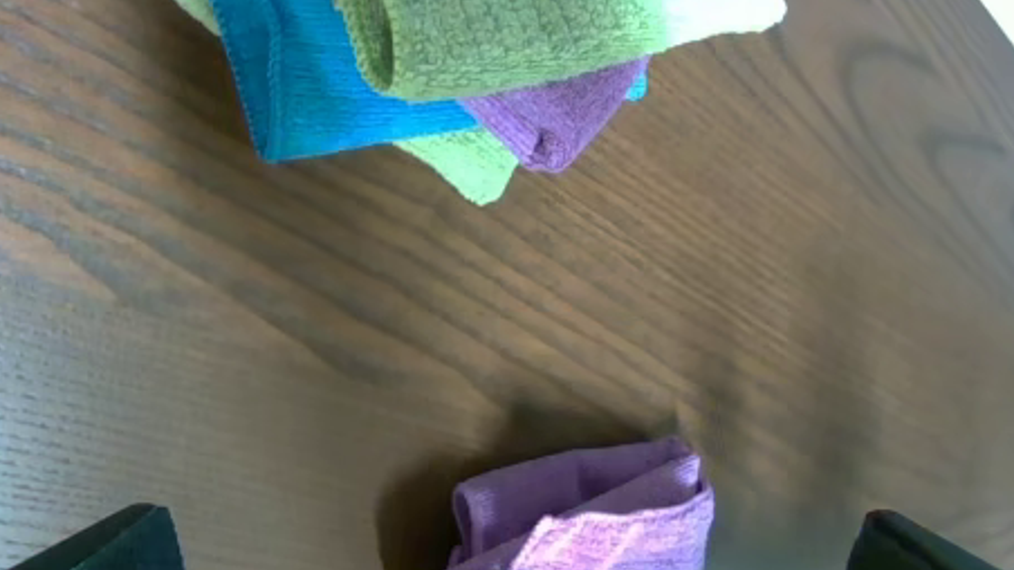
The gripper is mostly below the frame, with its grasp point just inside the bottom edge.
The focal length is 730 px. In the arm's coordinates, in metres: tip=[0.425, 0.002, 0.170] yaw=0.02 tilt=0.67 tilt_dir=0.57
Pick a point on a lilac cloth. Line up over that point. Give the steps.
Lilac cloth: at (548, 117)
Where the gripper would land: (203, 328)
Error right in the picture ≈ 0.082 m
Error up in the picture ≈ 0.067 m
Picture right, in the arm's axes = (cos(yaw), sin(yaw)) = (cos(0.02), sin(0.02)) = (1.000, 0.020)
Picture up, in the arm's axes = (-sin(yaw), cos(yaw)) = (-0.020, 1.000)
Move = error right × picture right + error up × picture up = 0.082 × (1.000, 0.020) + 0.067 × (-0.020, 1.000) = (0.081, 0.069) m
Goal = tip + move = (0.425, 0.002) + (0.081, 0.069) = (0.506, 0.071) m
Length of the move = √(0.081² + 0.069²) = 0.106 m
Already lined up (within 0.02 m)? 0.106 ≥ 0.02, so no
